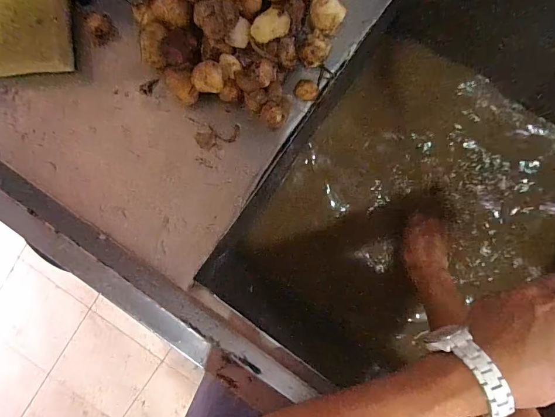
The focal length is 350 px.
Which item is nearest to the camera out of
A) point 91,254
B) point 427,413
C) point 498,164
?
point 427,413

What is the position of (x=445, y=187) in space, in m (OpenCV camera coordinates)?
(0.231, -0.029, 0.476)

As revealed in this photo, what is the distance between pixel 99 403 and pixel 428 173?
1.260m

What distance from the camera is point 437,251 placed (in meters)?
0.462

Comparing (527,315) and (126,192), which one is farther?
(126,192)

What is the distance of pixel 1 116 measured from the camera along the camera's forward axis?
29.3 cm

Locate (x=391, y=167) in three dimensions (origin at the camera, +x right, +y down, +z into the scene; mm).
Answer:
(158, -57, 482)

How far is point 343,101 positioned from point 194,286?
1.055 feet

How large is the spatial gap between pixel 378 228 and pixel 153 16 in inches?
14.61

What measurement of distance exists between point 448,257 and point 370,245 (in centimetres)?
10.4

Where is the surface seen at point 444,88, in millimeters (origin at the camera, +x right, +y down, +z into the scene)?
(224, -161, 465)

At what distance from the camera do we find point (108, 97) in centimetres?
29.7

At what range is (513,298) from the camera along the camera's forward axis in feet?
0.808

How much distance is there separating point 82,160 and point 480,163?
0.478 m

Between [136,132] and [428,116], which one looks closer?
[136,132]

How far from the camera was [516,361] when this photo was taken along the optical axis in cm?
21.9

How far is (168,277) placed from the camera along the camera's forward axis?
297 mm

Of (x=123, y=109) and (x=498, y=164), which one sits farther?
(x=498, y=164)

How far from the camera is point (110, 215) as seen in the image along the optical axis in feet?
0.979

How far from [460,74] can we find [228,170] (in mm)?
366

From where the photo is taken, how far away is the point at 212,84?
262 millimetres

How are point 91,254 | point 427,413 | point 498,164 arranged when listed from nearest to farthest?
1. point 427,413
2. point 91,254
3. point 498,164

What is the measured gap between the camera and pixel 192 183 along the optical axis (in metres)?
0.298
